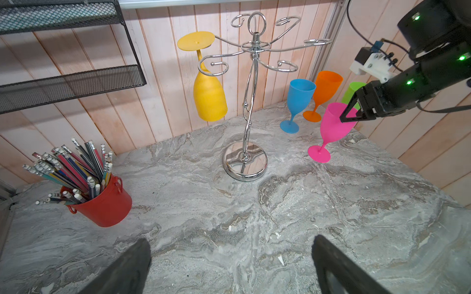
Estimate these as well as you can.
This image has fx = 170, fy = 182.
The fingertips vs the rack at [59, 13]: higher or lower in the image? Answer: In the image, the fingertips appear lower than the rack at [59, 13].
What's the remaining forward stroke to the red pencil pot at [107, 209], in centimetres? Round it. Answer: 22 centimetres along the approach axis.
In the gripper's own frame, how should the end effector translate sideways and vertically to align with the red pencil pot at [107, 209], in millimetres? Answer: The gripper should go 276 millimetres left and 189 millimetres down.
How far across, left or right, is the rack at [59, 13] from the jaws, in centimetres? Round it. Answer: 26 centimetres left or so.
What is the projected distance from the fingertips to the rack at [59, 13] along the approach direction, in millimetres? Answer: Approx. 259 millimetres.
